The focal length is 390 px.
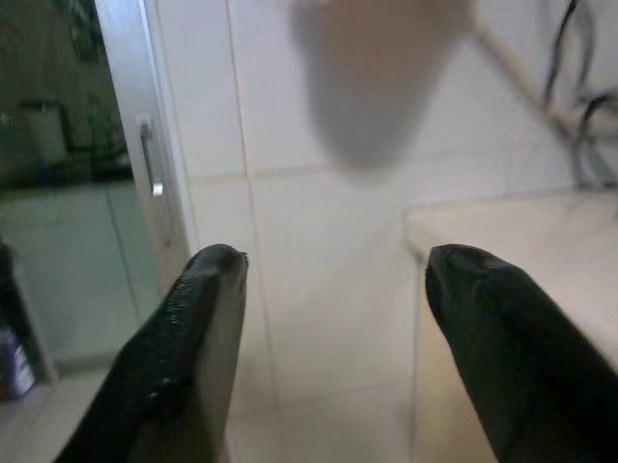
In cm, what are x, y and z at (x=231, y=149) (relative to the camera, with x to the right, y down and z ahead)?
(-7.7, -7.7, 39.2)

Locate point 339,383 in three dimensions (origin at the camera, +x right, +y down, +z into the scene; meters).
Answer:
(0.044, 0.214, 0.524)

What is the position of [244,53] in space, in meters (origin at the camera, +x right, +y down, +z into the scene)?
(-0.059, -0.163, 0.365)

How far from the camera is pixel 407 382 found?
533mm

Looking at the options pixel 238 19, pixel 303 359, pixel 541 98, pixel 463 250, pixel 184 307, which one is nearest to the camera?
pixel 184 307

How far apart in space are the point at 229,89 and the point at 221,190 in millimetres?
101

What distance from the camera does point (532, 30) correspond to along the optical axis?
15.27 inches

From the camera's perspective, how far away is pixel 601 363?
5.9 centimetres

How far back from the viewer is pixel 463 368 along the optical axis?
81 mm

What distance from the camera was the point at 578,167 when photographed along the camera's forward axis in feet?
1.49

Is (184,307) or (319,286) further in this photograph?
(319,286)

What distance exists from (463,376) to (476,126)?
0.40 meters

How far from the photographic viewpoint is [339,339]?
498 millimetres

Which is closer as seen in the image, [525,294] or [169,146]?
[525,294]

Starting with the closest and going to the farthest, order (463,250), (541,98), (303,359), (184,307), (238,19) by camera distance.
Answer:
1. (184,307)
2. (463,250)
3. (238,19)
4. (541,98)
5. (303,359)

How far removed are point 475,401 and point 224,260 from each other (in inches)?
2.35

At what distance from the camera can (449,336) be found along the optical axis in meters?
0.09

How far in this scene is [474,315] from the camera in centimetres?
7.6

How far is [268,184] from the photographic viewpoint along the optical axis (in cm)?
41.0

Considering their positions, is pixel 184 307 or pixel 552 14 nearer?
pixel 184 307

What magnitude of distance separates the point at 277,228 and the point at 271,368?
198 millimetres

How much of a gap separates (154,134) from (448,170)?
334 millimetres

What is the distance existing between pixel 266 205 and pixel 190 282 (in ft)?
1.13
